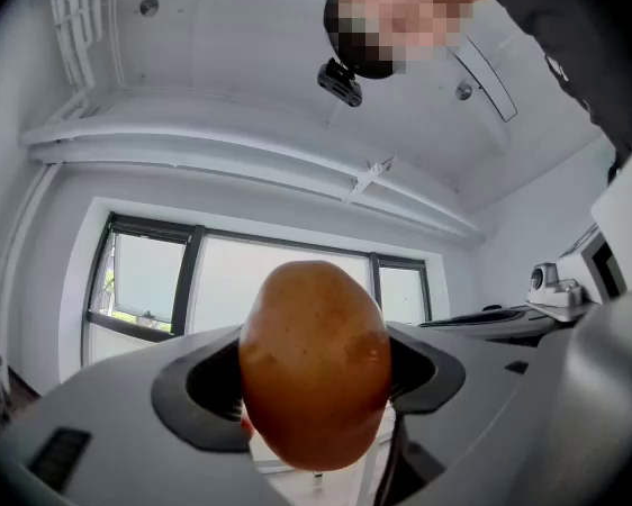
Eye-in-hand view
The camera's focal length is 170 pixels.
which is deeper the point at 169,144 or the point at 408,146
the point at 408,146
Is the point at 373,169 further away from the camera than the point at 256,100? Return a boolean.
false
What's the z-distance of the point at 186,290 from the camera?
about 102.3 centimeters
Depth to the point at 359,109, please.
about 139.2 centimeters
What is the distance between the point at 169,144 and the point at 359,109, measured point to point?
about 172.1 centimeters
